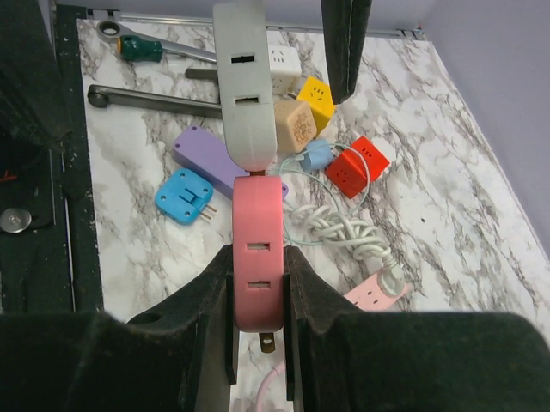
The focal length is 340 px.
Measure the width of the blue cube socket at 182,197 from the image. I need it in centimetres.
5.7
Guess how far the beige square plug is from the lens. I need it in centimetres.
45.5
